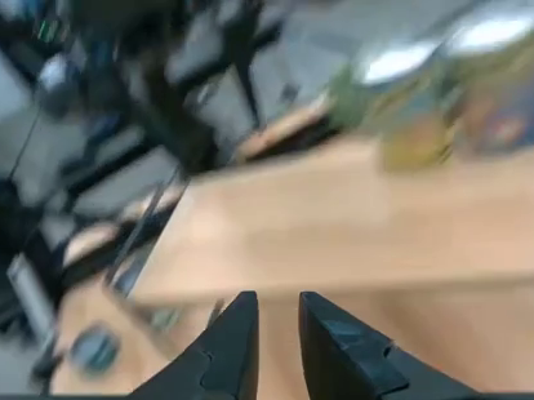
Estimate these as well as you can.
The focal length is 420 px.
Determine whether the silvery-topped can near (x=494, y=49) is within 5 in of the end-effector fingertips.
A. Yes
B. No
B.

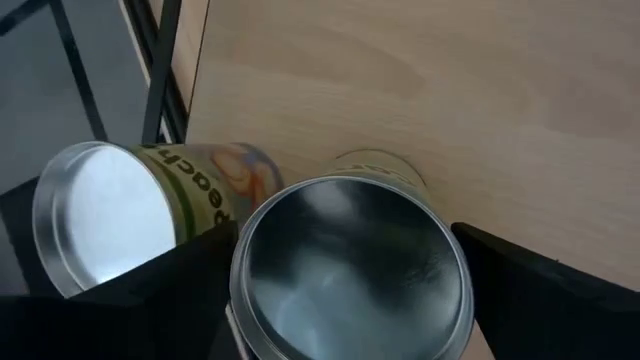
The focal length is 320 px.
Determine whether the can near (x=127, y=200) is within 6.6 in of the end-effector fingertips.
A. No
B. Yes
B.

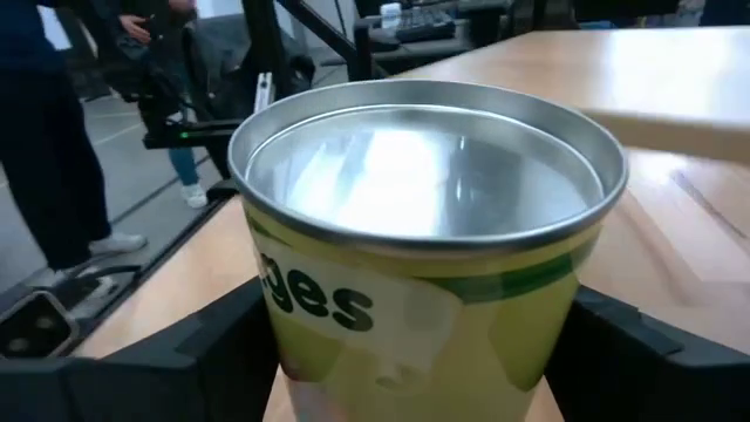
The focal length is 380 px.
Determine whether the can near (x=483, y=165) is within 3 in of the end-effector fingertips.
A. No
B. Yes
B.

